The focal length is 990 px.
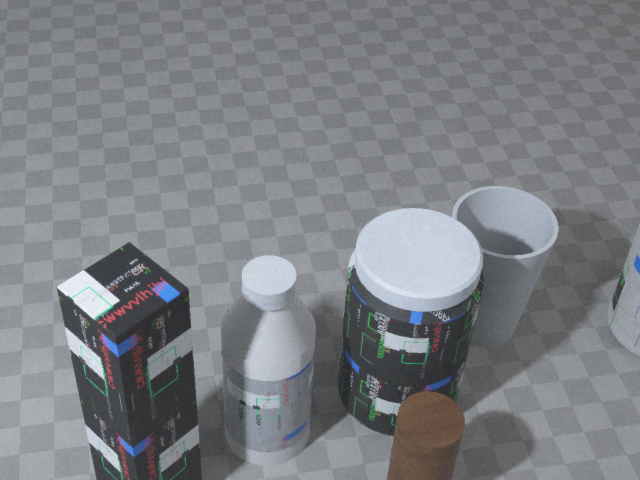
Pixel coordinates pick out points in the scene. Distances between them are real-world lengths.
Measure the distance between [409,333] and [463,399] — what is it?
0.124m

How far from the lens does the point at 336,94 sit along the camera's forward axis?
2.996 feet

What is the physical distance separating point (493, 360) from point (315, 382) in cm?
12.7

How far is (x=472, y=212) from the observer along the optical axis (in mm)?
680

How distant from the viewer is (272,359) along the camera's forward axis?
1.819 ft

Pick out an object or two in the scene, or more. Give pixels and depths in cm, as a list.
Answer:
- jar (407,312): 56.2 cm
- cup (506,234): 69.5 cm

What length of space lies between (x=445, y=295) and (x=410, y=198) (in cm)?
26.9

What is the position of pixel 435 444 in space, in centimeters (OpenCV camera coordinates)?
(6.4, 11.3, 54.8)

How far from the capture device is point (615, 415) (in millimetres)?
666

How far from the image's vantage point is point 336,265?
2.478ft

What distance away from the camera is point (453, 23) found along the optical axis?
1010 millimetres

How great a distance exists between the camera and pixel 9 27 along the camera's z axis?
3.178ft

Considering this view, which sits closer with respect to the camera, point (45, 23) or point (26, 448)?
point (26, 448)

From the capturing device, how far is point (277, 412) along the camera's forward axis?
58.8 cm

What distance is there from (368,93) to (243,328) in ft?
1.368

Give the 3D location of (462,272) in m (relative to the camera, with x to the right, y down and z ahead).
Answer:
(0.081, 0.019, 0.564)

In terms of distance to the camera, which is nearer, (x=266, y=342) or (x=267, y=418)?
(x=266, y=342)

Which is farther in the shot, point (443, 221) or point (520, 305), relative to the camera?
point (520, 305)
